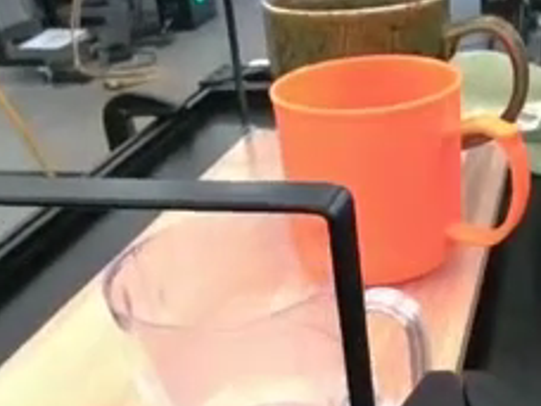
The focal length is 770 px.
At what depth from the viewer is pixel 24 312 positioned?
0.48 metres

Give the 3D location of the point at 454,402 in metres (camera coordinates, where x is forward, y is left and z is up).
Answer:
(0.089, -0.022, -0.024)

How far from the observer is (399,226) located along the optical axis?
1.099 ft

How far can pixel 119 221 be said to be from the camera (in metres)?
0.57

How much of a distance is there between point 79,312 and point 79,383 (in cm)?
6.1

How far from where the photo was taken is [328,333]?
208mm

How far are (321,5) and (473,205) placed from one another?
140 millimetres

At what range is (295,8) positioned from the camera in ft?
1.39

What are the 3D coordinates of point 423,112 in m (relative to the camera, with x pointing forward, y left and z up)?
(0.313, -0.063, 0.037)

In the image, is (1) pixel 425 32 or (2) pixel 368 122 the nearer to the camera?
(2) pixel 368 122

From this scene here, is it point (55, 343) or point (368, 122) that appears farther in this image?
point (55, 343)

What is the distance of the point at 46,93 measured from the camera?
397.1cm

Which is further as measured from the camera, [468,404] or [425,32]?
[425,32]

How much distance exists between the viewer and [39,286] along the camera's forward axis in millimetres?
507

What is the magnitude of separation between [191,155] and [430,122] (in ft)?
1.26

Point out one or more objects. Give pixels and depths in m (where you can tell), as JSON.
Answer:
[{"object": "bar", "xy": [3, 195], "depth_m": 0.157}, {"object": "glass cup", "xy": [247, 378]}]

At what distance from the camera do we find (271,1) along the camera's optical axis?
0.43m
